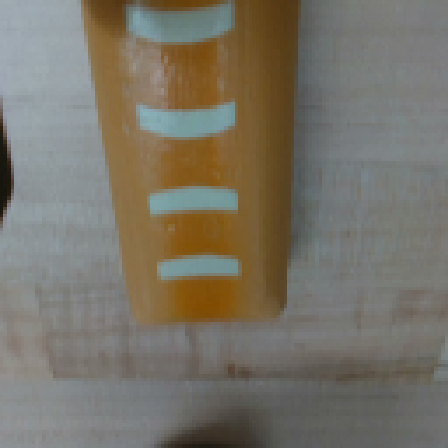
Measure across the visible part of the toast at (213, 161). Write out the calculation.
Physical size ≈ 4.1 cm
Edges: (110, 161), (292, 161)
Apparent size = 292 - 110 = 182 px
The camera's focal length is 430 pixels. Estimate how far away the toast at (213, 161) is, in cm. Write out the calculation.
Distance = focal length * physical size / apparent size = 430 * 4.1 / 182 = 9.7 cm
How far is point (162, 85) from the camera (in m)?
0.085
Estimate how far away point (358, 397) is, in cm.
15.9
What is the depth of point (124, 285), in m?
0.135
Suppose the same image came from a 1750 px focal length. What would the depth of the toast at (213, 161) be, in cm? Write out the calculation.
Distance = focal length * physical size / apparent size = 1750 * 4.1 / 182 = 39.4 cm
